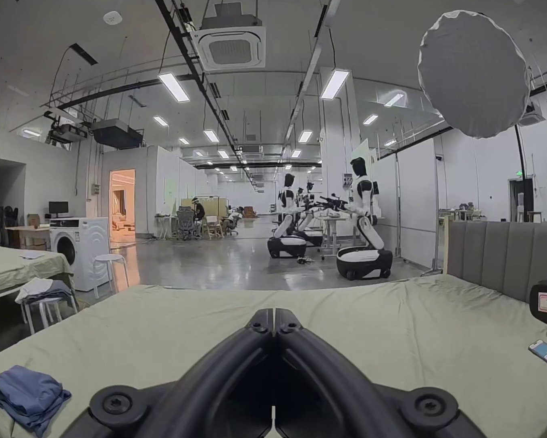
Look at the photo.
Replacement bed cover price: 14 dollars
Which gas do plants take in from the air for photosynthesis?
Plants take in carbon dioxide for photosynthesis.
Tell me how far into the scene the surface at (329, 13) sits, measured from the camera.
approximately 2.79 m
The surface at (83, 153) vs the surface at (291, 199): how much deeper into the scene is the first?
approximately 1.57 m
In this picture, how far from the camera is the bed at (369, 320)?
approximately 0.78 m
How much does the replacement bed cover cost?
The replacement bed cover costs 14 dollars.
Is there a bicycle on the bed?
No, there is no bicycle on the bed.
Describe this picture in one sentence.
A black gripper is held over a bed with a pale green cover in a large white indoor hall, with black-and-white humanoid robots standing further back.
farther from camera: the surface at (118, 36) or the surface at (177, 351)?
the surface at (118, 36)
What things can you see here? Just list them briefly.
Bed, gripper, folded blue cloth, humanoid robots, washing machine, stools, ceiling lights
